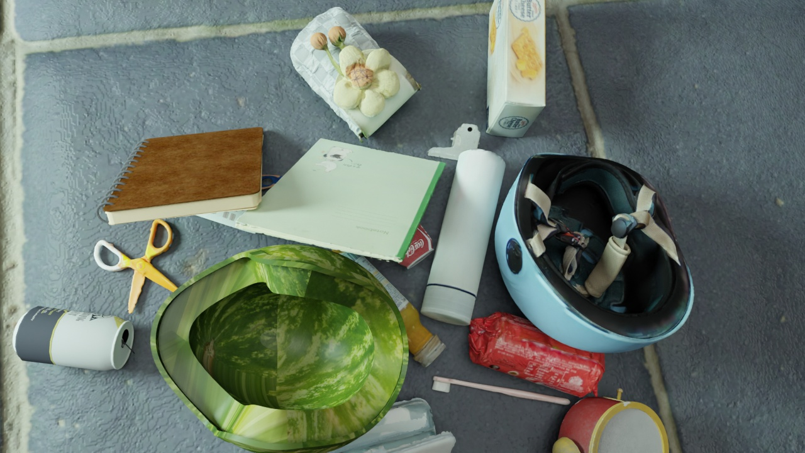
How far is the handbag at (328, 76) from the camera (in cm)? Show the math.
Opposite edges: (306, 24), (393, 114)
Actual span across the line of sight ≈ 16.8 cm
Span in pixels = √((393 − 306)² + (114 − 24)²) = 125 px
Focal length ≈ 580 px
Distance from the camera = focal length × actual span ÷ span in pixels = 580 × 16.8 ÷ 125 = 78.0 cm
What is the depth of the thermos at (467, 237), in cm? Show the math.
Opposite edges: (487, 150), (444, 322)
Actual span across the line of sight ≈ 23.5 cm
Span in pixels = √((487 − 444)² + (322 − 150)²) = 177 px
Distance from the camera = focal length × actual span ÷ span in pixels = 580 × 23.5 ÷ 177 = 77.0 cm
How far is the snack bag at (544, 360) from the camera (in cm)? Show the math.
Opposite edges: (469, 330), (603, 374)
Actual span across the line of sight ≈ 17.7 cm
Span in pixels = √((603 − 469)² + (374 − 330)²) = 141 px
Distance from the camera = focal length × actual span ÷ span in pixels = 580 × 17.7 ÷ 141 = 72.8 cm
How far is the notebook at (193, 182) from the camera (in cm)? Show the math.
Opposite edges: (102, 204), (261, 186)
Actual span across the line of sight ≈ 19.2 cm
Span in pixels = √((261 − 102)² + (204 − 186)²) = 160 px
Distance from the camera = focal length × actual span ÷ span in pixels = 580 × 19.2 ÷ 160 = 69.6 cm
